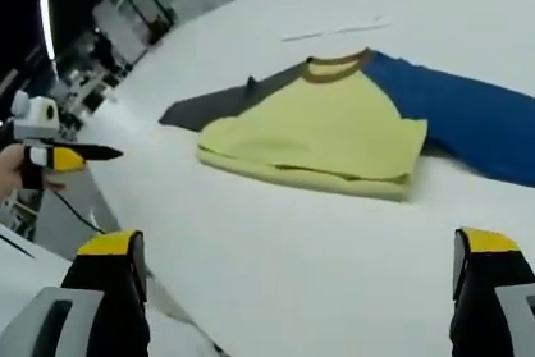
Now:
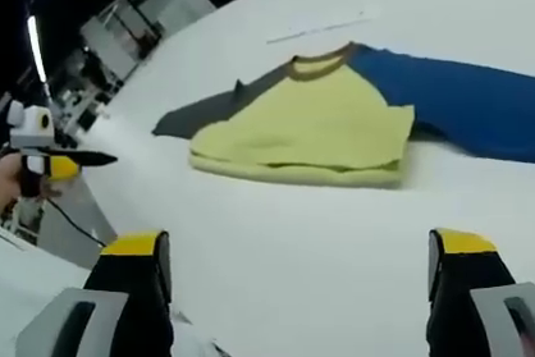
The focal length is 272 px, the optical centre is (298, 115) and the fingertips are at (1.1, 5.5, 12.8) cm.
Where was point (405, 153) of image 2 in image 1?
[415, 167]
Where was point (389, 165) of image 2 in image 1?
[398, 178]
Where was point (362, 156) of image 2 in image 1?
[372, 167]
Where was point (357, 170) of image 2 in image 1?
[366, 180]
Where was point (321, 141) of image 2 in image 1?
[332, 147]
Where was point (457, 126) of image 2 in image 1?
[468, 144]
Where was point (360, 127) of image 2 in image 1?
[371, 136]
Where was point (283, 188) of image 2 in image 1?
[290, 191]
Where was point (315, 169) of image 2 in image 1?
[323, 175]
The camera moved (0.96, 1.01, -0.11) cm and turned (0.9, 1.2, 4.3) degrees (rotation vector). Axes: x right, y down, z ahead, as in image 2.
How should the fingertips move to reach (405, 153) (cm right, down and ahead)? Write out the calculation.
Same point in image 1: (415, 167)
Lens distortion: small
Corrected for the turn = (415, 167) rotated by (-0.9, -1.2, -4.3) degrees = (412, 162)
Disparity in y = 162 - 153 = 9 px, too small to triangulate
Estimated depth ~ 26.7 cm
Right of the camera ~ 11.2 cm
Down from the camera ~ 4.0 cm
Offset = (right, down, depth) - fingertips = (11.2, 4.0, 26.7) - (1.1, 5.5, 12.8) = (10.1, -1.5, 13.9) cm
Between the fingers? no
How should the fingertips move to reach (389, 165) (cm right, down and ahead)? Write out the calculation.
Same point in image 1: (398, 178)
Lens distortion: too large to triangulate
Estimated depth ~ 24.8 cm
Right of the camera ~ 8.8 cm
Down from the camera ~ 4.9 cm
Offset = (right, down, depth) - fingertips = (8.8, 4.9, 24.8) - (1.1, 5.5, 12.8) = (7.7, -0.6, 12.0) cm
Between the fingers? no
